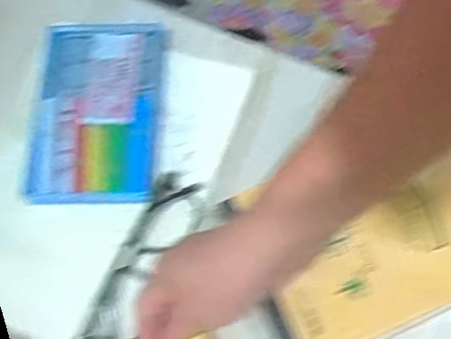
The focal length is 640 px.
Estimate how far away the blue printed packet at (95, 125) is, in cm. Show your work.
Edge pixels: (105, 23), (85, 203)
Physical size ≈ 14.4 cm
Size in the image = √((105 − 85)² + (203 − 23)²) = 181 px
Distance from the camera = focal length × physical size / size in the image = 640 × 14.4 / 181 = 50.9 cm
